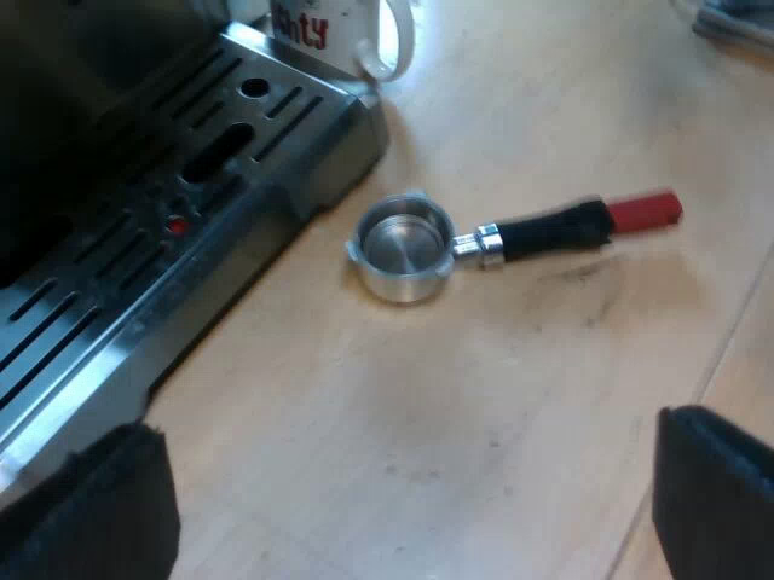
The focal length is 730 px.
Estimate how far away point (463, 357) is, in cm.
42.3
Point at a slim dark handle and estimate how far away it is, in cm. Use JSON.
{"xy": [584, 226], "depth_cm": 44.7}
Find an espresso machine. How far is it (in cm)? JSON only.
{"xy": [175, 141], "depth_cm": 43.0}
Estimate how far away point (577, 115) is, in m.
0.538
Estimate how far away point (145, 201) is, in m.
0.405
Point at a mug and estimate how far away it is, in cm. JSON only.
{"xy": [336, 30], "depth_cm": 50.7}
